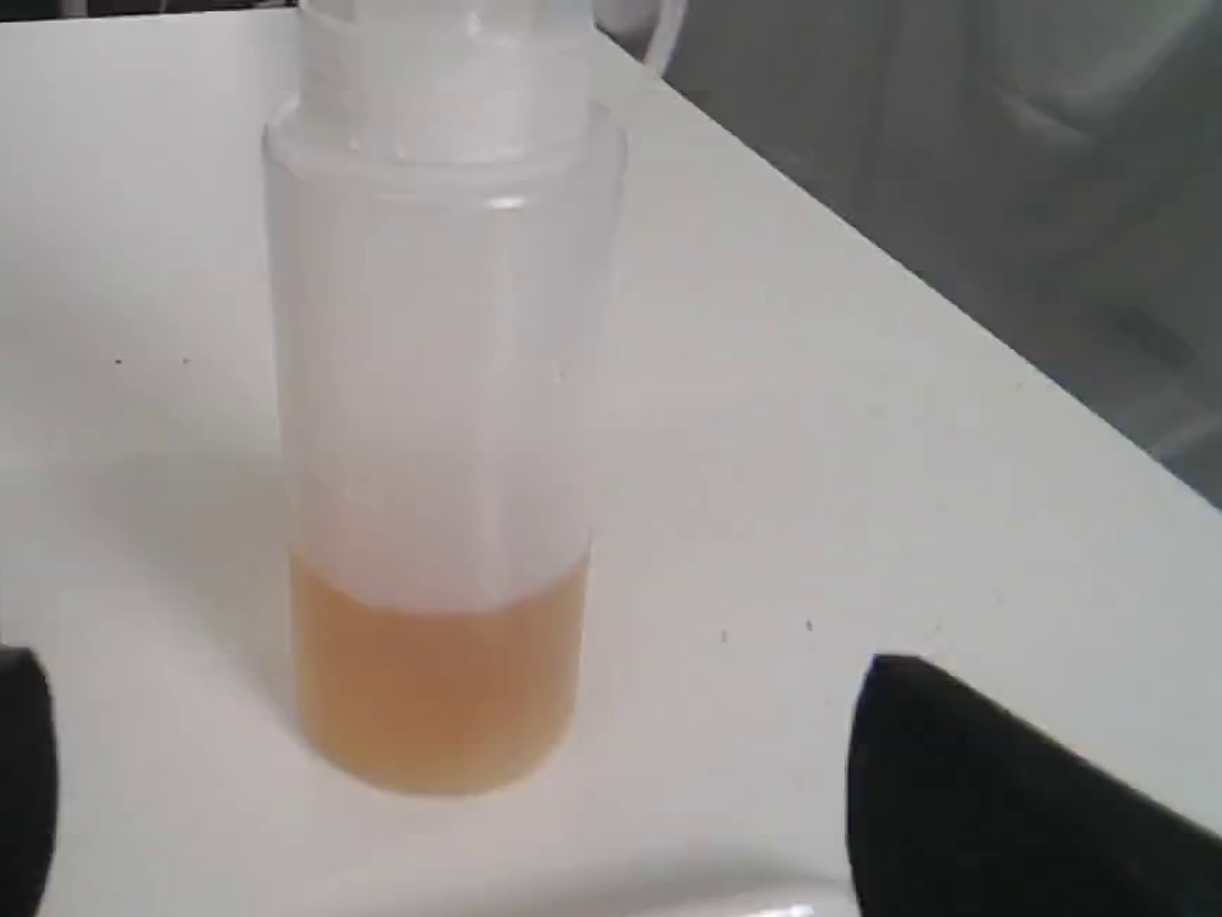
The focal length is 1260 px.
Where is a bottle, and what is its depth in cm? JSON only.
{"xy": [442, 145], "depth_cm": 20.8}
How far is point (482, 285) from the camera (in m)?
0.216
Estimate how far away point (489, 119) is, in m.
0.207
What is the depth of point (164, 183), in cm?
58.9
